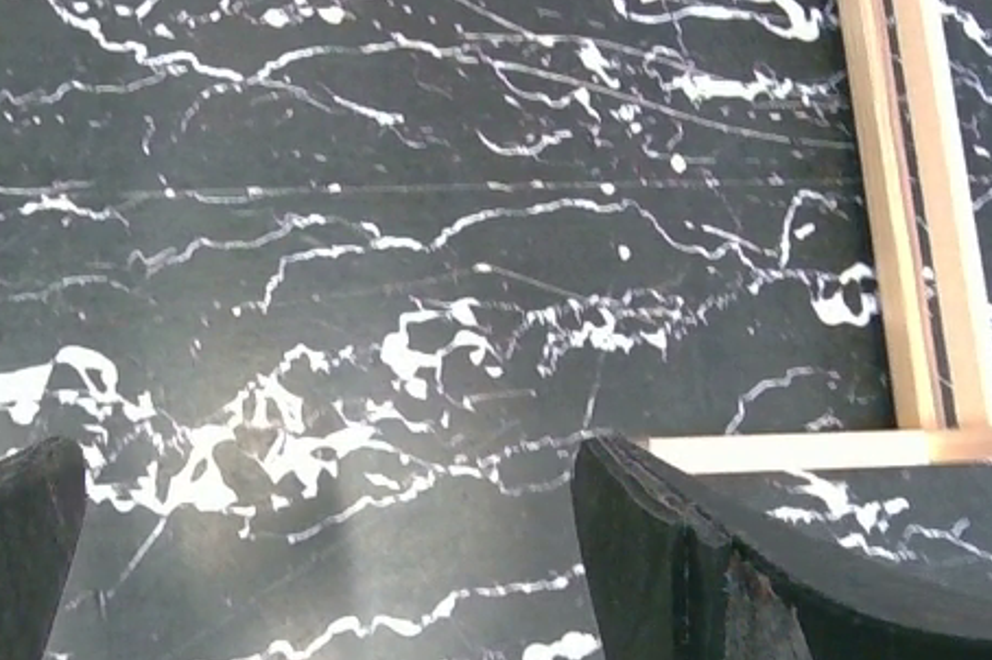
Best lateral move for the gripper to line up with the wooden stick seen at (890, 204): right.
To come in line with the gripper, the wooden rack seen at (977, 433) has to travel across the image to the left.
Vertical direction in the photo, the wooden stick seen at (890, 204) to the wooden rack seen at (977, 433): down.
